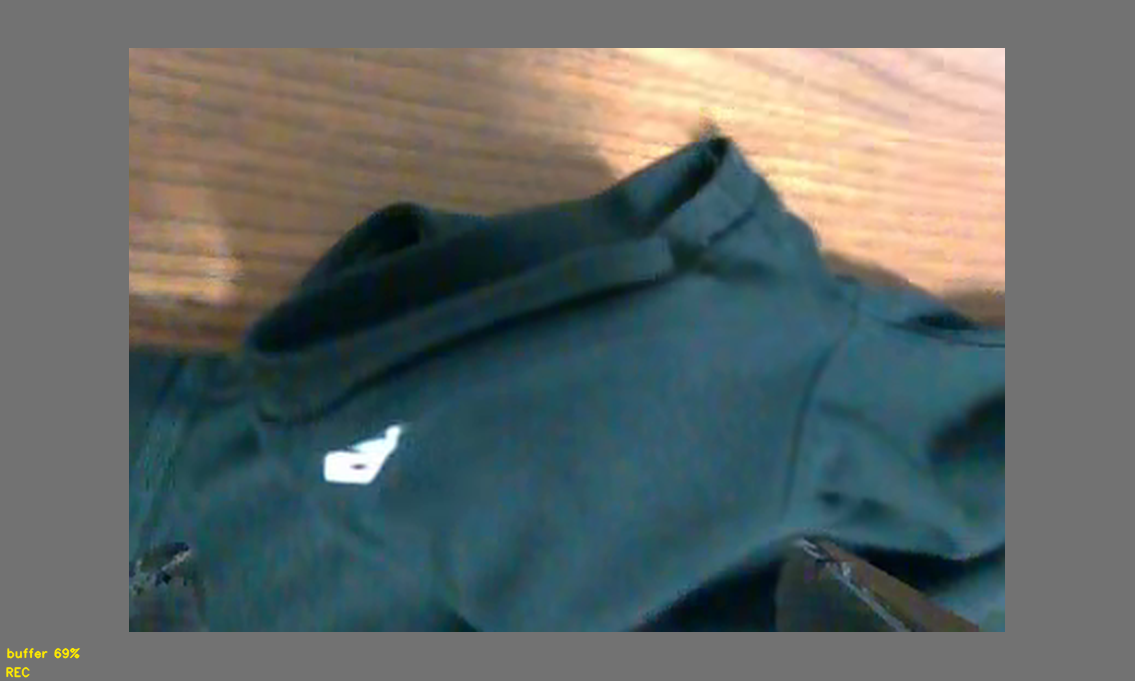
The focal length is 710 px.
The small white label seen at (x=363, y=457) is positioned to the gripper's left.
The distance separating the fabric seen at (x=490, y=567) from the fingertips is 7 cm.
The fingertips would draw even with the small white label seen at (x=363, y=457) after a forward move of 6 cm.
